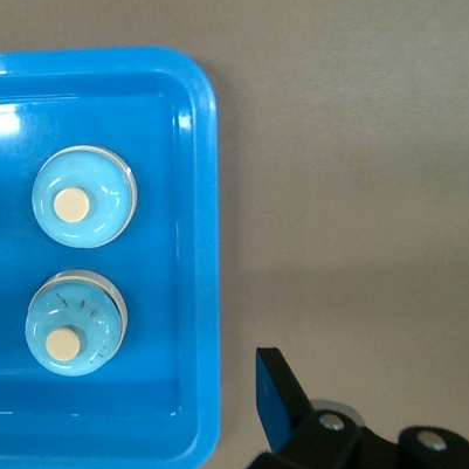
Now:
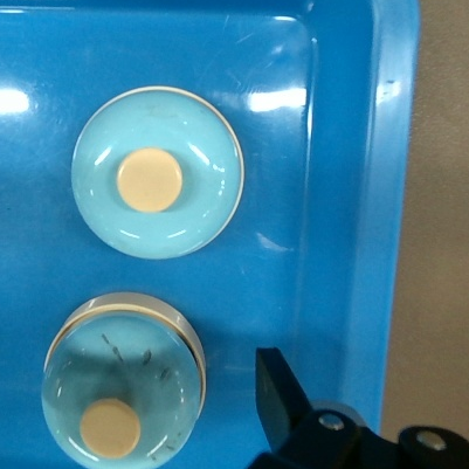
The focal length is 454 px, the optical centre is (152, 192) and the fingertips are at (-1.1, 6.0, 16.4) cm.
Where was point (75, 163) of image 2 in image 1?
[33, 195]
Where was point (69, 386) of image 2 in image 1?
[39, 323]
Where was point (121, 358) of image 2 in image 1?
[67, 305]
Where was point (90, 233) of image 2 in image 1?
[47, 235]
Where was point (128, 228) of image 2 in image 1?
[66, 232]
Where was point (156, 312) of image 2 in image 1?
[89, 279]
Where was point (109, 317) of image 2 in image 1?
[61, 283]
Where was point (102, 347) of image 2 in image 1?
[56, 300]
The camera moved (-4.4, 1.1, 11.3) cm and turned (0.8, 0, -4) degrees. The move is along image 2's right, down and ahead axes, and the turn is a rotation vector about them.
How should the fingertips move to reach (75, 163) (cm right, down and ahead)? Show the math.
Match in image 1: (33, 195)
Lens distortion: small
Corrected for the turn = (33, 195) rotated by (-0.8, 0, 4) degrees = (33, 193)
Parallax in x = 33 - 75 = -42 px
Pixels from centre = 33 - 152 = -119 px
Depth = (focal length * move right - pixels from centre * move ahead) / parallax = (454 * (-4.4) - (-119) * 11.3) / (-42) = (-1997.6 - (-1344.7)) / (-42) = -652.9 / (-42) = 15.5 cm
Right of the camera = (x - centre x) * depth / focal length = (75 - 152) * 15.5 / 454 = -2.6 cm
Down from the camera = (y - centre y) * depth / focal length = (163 - 192) * 15.5 / 454 = -1.0 cm
Offset = (right, down, depth) - fingertips = (-2.6, -1.0, 15.5) - (-1.1, 6.0, 16.4) = (-1.5, -7.0, -0.9) cm
Between the fingers? no
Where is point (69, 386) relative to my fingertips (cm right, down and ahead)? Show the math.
Match in image 1: (39, 323)
Lens distortion: small
Corrected for the turn = (39, 323) rotated by (-0.8, 0, 4) degrees = (29, 322)
Parallax in y = 322 - 386 = -64 px
Pixels from centre = 322 - 192 = 130 px
Depth = (focal length * move down - pixels from centre * move ahead) / parallax = (454 * 1.1 - 130 * 11.3) / (-64) = (499.4 - 1469) / (-64) = -969.6 / (-64) = 15.2 cm
Right of the camera = (x - centre x) * depth / focal length = (69 - 152) * 15.2 / 454 = -2.8 cm
Down from the camera = (y - centre y) * depth / focal length = (386 - 192) * 15.2 / 454 = 6.5 cm
Offset = (right, down, depth) - fingertips = (-2.8, 6.5, 15.2) - (-1.1, 6.0, 16.4) = (-1.7, 0.5, -1.2) cm
Between the fingers? yes
